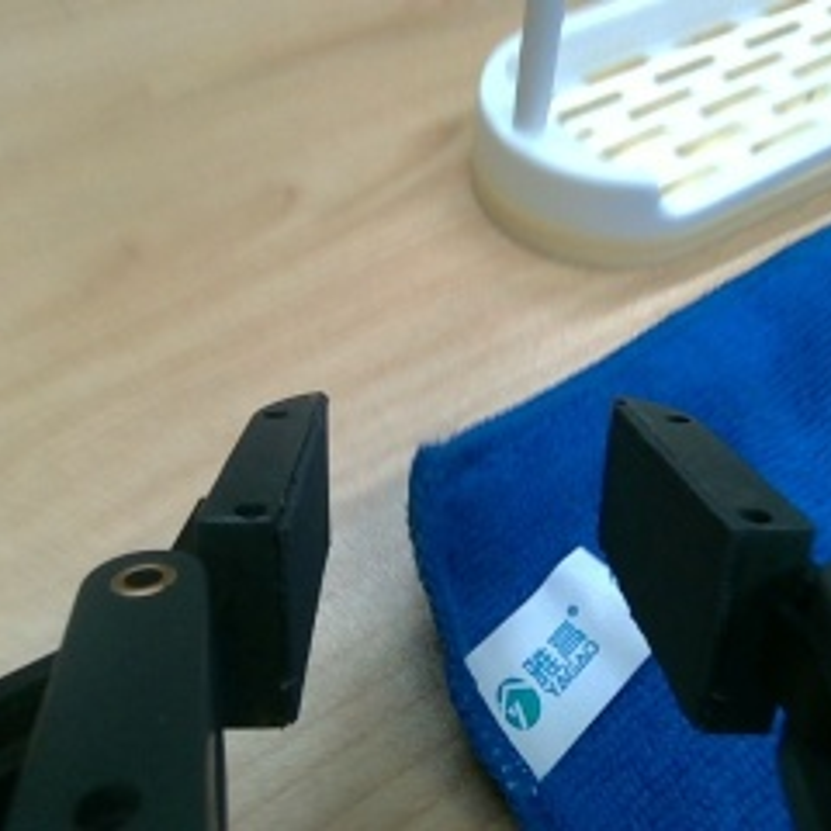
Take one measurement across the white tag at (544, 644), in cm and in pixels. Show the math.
True size ~ 2.1 cm
Edges: (512, 612), (605, 705)
Size in pixels = sqrt((605 - 512)**2 + (705 - 612)**2) = 132 px
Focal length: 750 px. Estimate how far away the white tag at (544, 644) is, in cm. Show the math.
Depth = focal length * true size / size in pixels = 750 * 2.1 / 132 = 11.9 cm
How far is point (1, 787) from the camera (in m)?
0.061
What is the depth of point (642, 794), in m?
0.114
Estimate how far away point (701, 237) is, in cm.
17.5
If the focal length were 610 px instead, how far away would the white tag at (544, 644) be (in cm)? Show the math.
Depth = focal length * true size / size in pixels = 610 * 2.1 / 132 = 9.7 cm
